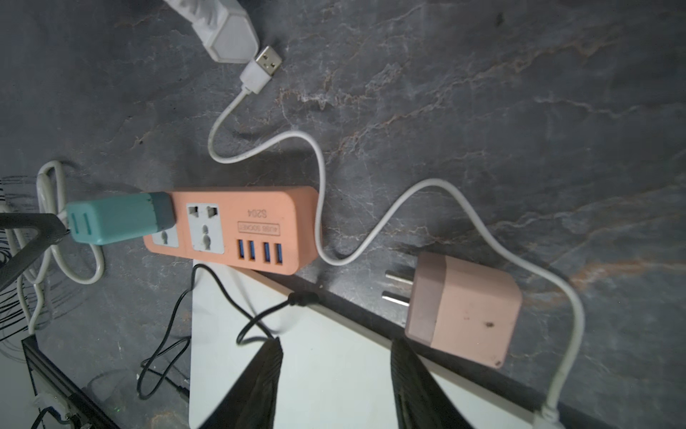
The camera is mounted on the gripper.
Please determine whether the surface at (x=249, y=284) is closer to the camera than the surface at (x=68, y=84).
yes

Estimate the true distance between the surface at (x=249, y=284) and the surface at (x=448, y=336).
5.6 inches

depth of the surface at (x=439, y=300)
4.6 inches

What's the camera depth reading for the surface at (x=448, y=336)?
4.7 inches

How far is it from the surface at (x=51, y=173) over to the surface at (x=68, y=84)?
5.3 inches

